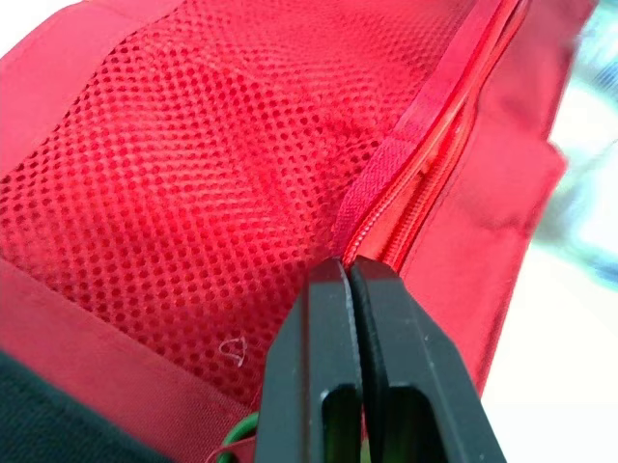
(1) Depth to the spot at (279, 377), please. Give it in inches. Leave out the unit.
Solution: 2.3
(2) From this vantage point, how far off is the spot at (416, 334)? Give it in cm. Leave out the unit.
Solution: 6.3
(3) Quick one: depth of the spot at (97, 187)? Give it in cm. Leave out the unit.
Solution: 10.7
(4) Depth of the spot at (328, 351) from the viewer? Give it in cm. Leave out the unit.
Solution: 6.0
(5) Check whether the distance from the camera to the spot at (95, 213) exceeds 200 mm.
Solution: no
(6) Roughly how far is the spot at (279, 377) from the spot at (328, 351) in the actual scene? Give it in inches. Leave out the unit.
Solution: 0.3
